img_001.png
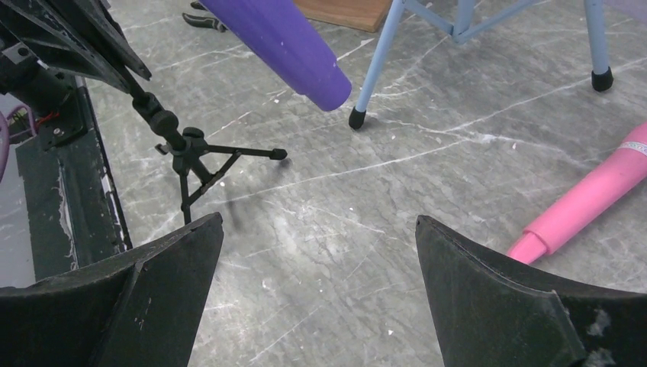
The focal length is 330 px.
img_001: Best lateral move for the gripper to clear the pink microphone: left.
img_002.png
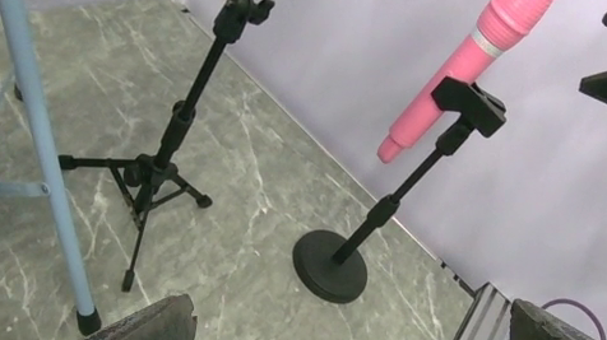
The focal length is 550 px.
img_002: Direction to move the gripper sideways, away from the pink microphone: left.
